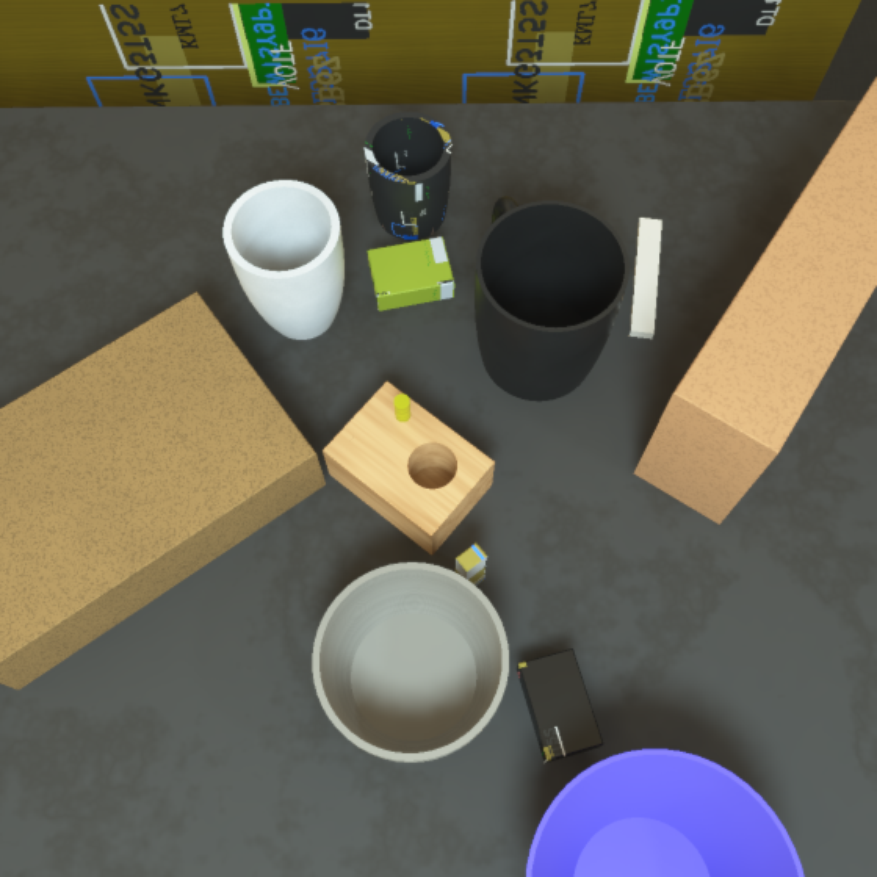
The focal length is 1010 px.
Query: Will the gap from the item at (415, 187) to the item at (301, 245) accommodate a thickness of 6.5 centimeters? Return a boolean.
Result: False
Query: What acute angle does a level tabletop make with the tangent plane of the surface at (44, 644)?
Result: Approximately 90 degrees.
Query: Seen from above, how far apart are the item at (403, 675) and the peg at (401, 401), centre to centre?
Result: Approximately 14.6 centimeters.
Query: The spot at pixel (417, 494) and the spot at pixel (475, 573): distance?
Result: Approximately 5.6 centimeters.
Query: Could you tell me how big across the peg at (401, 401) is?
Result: Approximately 0.9 centimeters.
